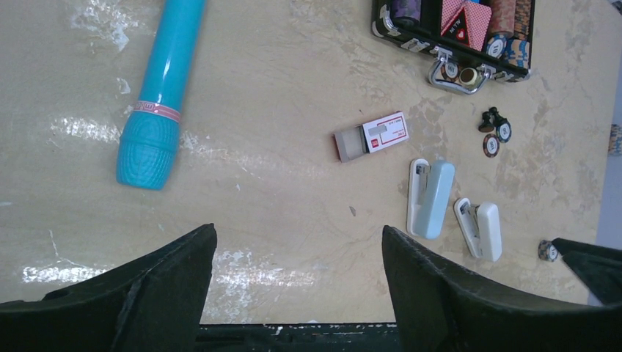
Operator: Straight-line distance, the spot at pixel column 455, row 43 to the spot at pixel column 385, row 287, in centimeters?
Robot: About 33.9 cm.
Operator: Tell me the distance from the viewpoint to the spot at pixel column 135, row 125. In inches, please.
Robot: About 9.8 in.
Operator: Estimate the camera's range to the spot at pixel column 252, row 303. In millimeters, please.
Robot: About 339 mm.
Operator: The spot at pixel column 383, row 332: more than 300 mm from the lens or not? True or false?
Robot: True.
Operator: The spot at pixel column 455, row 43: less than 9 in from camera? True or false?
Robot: False.
